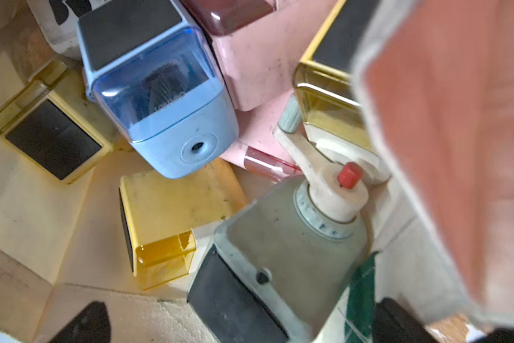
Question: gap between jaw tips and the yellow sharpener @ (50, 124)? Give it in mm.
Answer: About 153 mm straight-line.

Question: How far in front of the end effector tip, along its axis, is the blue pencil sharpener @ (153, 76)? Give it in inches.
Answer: 2.6 in more.

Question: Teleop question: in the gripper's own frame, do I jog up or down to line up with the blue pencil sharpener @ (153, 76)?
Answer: The gripper should go up.

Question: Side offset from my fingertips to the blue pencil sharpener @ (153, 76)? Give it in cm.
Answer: Something like 3.9 cm to the left.

